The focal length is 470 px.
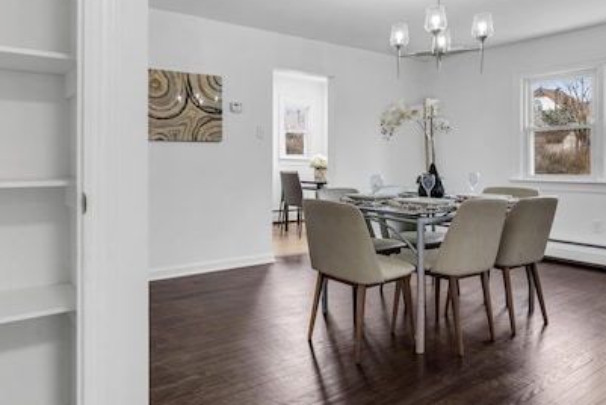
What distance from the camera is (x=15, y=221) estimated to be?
1569 mm

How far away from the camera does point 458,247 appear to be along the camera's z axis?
2.76 meters

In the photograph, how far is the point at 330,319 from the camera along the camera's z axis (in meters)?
3.31

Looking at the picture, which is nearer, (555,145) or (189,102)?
(189,102)

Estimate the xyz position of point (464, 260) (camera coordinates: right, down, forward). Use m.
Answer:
(0.90, 0.32, 2.80)

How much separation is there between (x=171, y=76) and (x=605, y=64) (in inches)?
170

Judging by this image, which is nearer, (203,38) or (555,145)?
(203,38)

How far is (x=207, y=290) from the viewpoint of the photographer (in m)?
3.87

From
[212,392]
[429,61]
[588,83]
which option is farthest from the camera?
[429,61]

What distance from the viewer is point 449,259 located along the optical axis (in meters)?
2.77

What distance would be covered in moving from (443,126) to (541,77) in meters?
2.74

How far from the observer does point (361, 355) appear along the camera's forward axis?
273 centimetres

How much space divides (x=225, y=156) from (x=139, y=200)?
3.18m

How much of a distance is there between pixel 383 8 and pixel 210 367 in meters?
3.27

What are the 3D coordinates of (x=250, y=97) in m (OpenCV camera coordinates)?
(-0.55, -1.08, 4.65)

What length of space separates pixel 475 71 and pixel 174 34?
3852 mm

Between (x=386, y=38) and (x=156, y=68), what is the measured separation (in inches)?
102

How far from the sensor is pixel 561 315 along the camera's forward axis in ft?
11.7

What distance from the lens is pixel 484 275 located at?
302 cm

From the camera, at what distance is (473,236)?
2770 millimetres

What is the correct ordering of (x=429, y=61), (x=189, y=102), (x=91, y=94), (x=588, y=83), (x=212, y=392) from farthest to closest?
(x=429, y=61) > (x=588, y=83) > (x=189, y=102) > (x=212, y=392) > (x=91, y=94)

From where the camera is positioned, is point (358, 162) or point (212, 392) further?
point (358, 162)

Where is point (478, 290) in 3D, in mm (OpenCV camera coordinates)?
(1427, 710, 4136)
